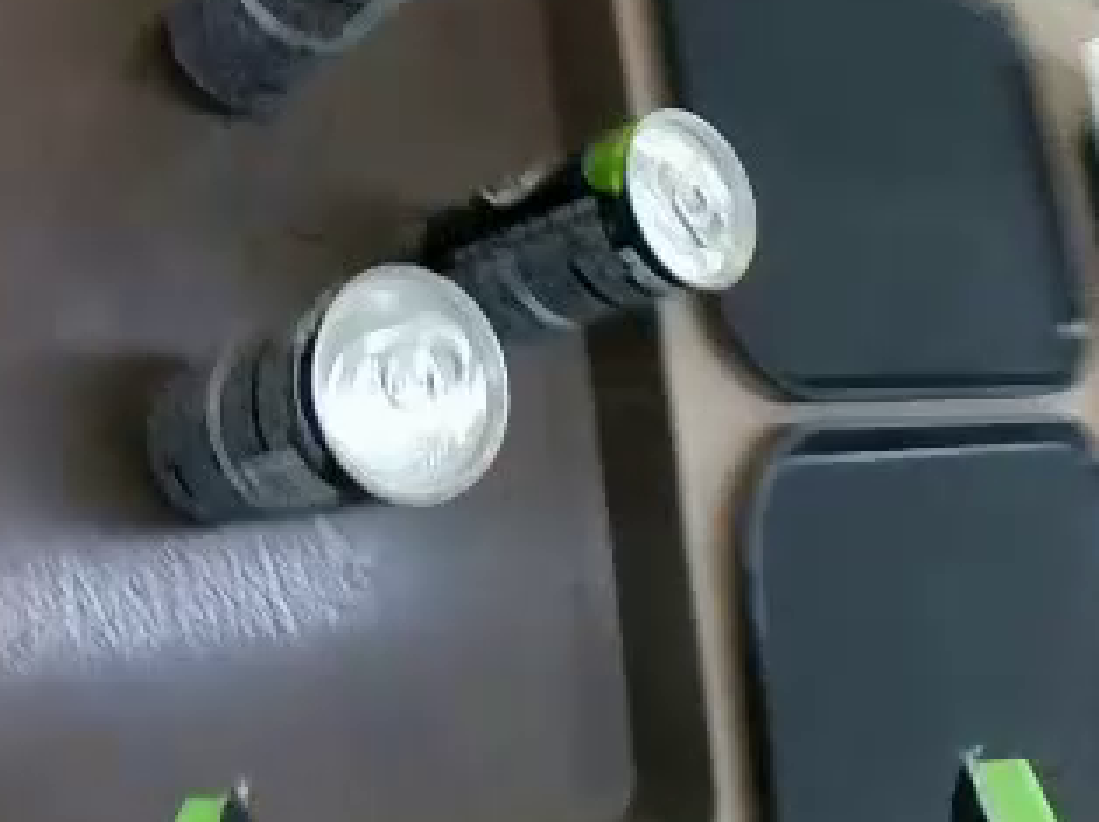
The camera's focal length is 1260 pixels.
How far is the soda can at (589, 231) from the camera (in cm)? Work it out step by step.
Physical span ≈ 4.8 cm
Endpoints: (558, 164), (627, 310)
Apparent span = √((627 - 558)² + (310 - 164)²) = 161 px
Depth = focal length · physical span / apparent span = 1260 · 4.8 / 161 = 37.6 cm
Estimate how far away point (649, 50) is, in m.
0.523
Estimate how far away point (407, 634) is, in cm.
41.4
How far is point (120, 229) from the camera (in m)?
0.368
